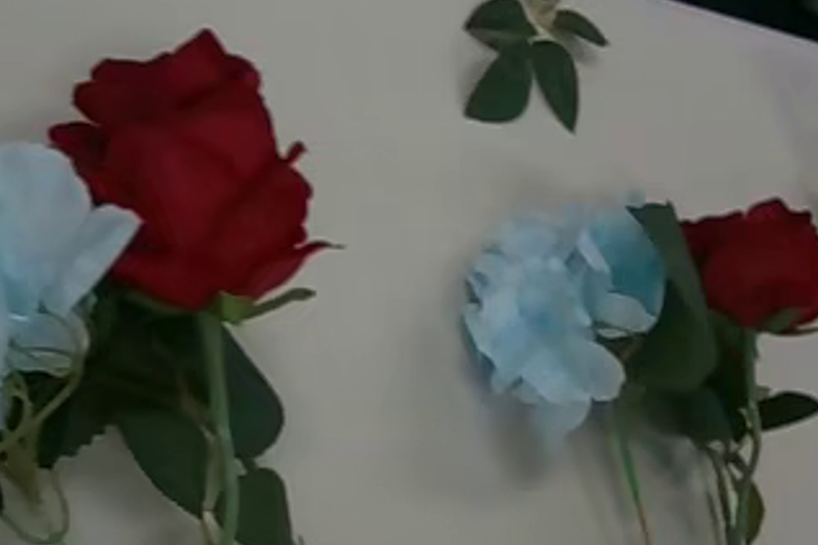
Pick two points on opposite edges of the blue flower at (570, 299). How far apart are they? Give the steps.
Actual size ≈ 10.1 cm
Endpoints: (497, 390), (634, 220)
Apparent size = √((634 - 497)² + (390 - 220)²) = 218 px
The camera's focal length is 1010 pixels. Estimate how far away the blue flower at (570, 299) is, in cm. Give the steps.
Depth = focal length · actual size / apparent size = 1010 · 10.1 / 218 = 46.8 cm
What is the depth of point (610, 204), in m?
0.615
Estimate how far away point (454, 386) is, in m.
0.488
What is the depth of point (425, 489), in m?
0.459
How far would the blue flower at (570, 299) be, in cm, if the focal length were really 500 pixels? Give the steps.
Depth = focal length · actual size / apparent size = 500 · 10.1 / 218 = 23.2 cm
